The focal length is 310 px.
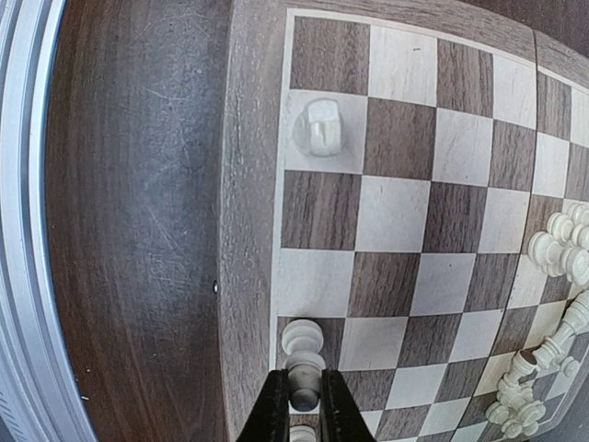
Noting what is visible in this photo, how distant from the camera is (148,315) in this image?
5.97 inches

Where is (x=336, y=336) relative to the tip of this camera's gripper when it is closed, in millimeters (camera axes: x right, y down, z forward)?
(15, -2, 40)

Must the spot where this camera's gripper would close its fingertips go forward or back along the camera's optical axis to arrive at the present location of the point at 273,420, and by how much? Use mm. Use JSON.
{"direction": "back", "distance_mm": 28}

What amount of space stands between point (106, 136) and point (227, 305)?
101mm

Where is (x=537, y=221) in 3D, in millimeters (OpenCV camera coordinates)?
(120, 1, 126)

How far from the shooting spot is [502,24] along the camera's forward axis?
105mm

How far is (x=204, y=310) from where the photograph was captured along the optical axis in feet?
0.50

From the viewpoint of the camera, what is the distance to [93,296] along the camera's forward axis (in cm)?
14.8

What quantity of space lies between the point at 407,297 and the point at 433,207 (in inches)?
1.62

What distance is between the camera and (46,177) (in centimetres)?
13.2

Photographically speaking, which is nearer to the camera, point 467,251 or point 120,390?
point 467,251

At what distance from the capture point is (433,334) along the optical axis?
13.5 centimetres

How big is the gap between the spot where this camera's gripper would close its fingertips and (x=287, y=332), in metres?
0.03

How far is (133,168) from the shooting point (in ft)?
0.44

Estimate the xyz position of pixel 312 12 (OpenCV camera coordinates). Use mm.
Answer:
(5, -80, 103)

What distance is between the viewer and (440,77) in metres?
0.11

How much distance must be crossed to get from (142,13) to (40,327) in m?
0.20

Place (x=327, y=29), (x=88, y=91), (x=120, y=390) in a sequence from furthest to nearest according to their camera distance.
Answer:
(x=120, y=390) → (x=88, y=91) → (x=327, y=29)

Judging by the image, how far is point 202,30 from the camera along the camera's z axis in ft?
0.41

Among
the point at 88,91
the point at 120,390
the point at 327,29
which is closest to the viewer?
the point at 327,29

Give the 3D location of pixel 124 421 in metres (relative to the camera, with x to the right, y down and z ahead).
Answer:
(-0.127, 0.148, 0.170)

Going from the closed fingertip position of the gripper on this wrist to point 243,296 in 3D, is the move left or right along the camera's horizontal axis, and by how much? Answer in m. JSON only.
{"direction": "left", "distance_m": 0.025}

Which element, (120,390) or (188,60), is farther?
(120,390)

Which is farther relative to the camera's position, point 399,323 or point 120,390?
point 120,390

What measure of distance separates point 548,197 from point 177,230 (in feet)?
0.61

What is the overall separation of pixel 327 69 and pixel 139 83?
9.0cm

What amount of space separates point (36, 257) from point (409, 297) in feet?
0.68
